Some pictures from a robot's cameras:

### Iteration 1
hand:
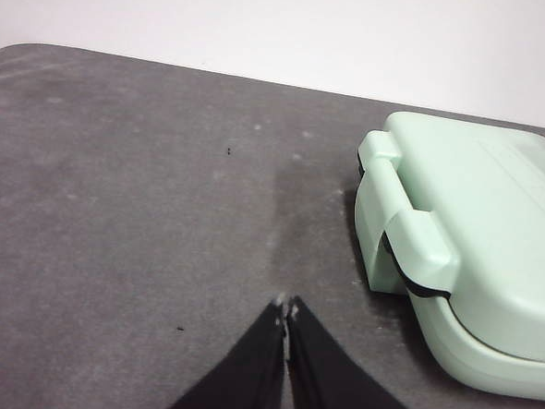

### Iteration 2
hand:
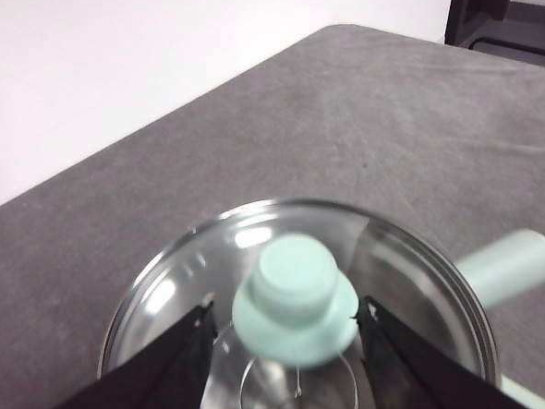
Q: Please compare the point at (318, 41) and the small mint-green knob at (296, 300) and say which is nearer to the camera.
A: small mint-green knob at (296, 300)
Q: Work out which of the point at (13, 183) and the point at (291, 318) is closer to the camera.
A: point at (291, 318)
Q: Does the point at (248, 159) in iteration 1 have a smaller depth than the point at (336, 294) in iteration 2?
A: No
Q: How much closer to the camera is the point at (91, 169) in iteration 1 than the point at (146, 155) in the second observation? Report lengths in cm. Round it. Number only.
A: 15
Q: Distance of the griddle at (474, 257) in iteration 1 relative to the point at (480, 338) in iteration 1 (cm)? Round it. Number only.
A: 4
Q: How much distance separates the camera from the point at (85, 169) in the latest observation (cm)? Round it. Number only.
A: 52
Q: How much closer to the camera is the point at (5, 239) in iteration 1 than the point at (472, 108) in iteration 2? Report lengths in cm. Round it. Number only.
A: 28
